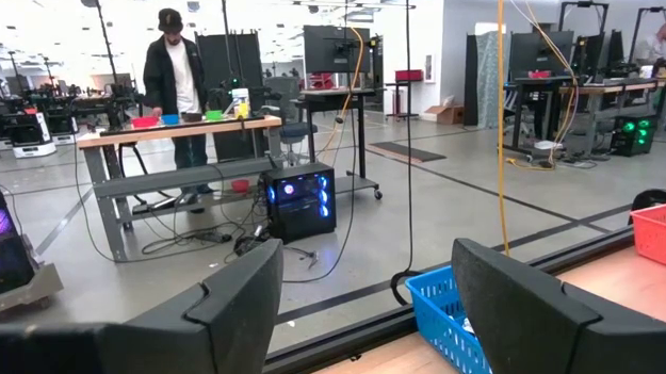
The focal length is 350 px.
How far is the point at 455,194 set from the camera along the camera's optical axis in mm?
2455

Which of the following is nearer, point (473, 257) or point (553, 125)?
point (473, 257)

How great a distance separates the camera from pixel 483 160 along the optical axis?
124.32 inches

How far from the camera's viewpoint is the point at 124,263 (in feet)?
6.013

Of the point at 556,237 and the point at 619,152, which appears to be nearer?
the point at 556,237

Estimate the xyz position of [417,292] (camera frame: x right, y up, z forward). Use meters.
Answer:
(0.075, -0.094, 0.305)

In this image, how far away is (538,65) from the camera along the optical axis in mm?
3184

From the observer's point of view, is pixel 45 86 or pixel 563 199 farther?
pixel 45 86

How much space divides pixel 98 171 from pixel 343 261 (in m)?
1.288

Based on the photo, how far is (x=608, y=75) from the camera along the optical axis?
3.160m

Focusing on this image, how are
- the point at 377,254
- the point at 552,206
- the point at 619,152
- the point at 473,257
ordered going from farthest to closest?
the point at 619,152
the point at 552,206
the point at 377,254
the point at 473,257

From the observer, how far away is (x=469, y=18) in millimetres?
4371

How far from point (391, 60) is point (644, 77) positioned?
2.506 m

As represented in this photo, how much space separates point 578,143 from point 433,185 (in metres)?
1.599

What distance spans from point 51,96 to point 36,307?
273.5 centimetres

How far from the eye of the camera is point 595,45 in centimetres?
305.1

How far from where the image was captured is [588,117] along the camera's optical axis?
3.011 m

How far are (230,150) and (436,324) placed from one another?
2814 mm

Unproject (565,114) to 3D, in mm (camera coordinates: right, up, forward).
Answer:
(2159, 674, 3175)

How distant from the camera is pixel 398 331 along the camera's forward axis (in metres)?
0.323

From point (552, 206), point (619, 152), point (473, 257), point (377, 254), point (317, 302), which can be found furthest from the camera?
point (619, 152)

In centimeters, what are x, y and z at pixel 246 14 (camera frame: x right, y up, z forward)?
(-94.5, 188.8, 376.8)

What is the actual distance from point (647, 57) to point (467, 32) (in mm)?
1867
